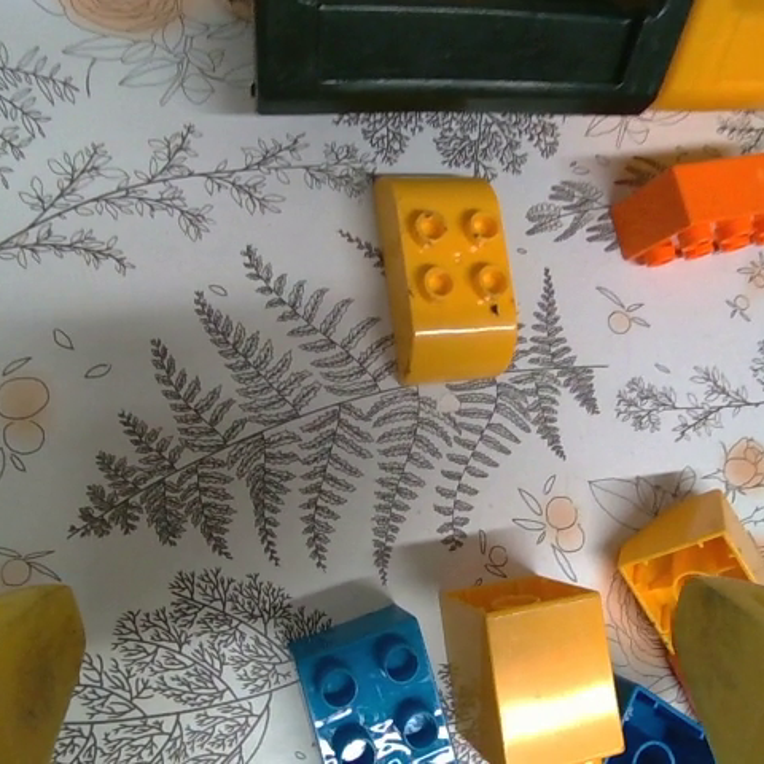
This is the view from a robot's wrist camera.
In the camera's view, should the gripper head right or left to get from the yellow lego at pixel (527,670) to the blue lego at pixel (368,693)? left
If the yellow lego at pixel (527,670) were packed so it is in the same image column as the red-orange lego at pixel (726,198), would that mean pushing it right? yes
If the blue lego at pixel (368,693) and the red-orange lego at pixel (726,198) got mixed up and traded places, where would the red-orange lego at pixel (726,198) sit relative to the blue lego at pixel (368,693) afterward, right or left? left
